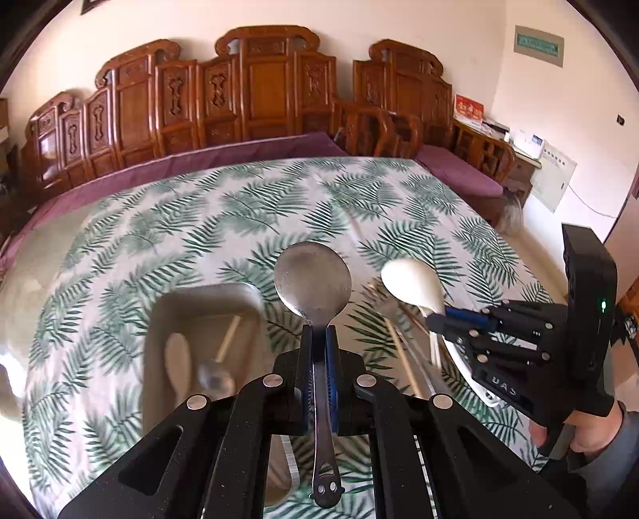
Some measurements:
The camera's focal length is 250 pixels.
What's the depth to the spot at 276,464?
16.6 cm
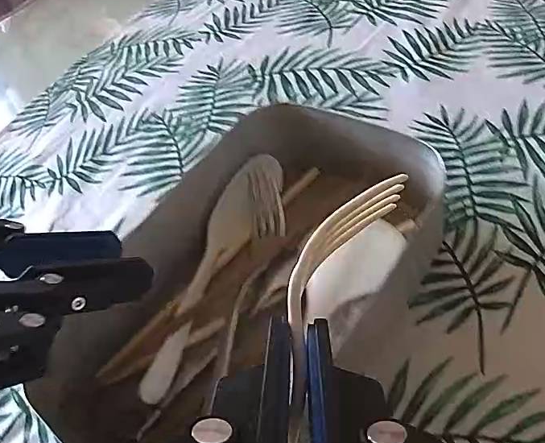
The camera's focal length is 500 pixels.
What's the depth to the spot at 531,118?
29.6 cm
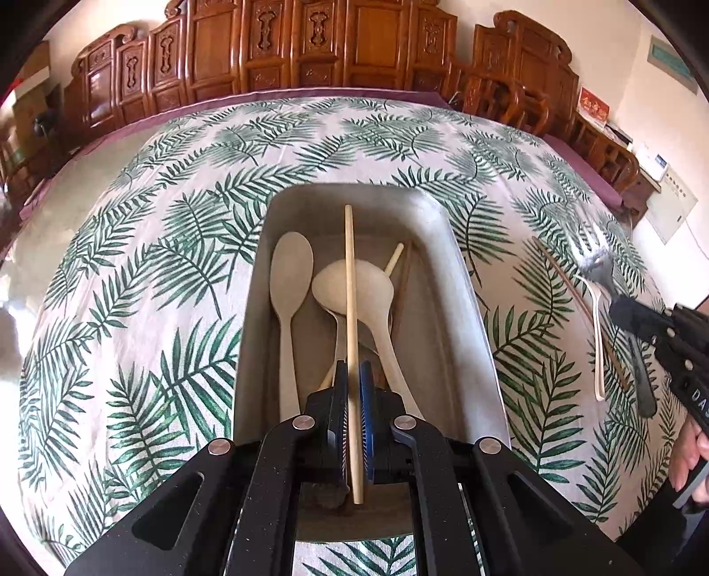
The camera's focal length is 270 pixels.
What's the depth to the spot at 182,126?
38.3 cm
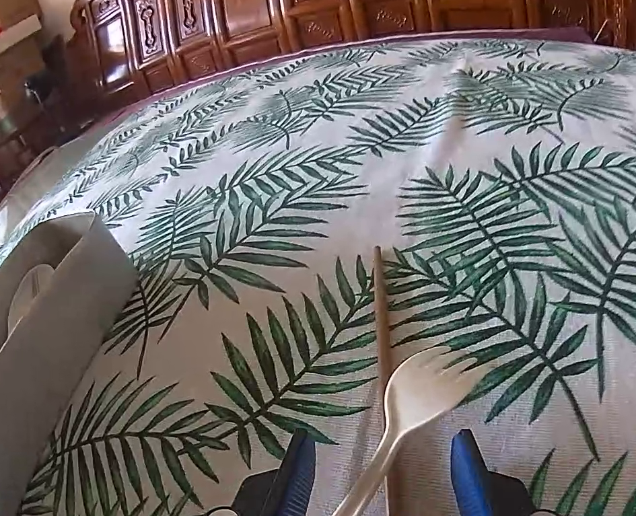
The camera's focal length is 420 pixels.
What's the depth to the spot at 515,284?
16.2 cm
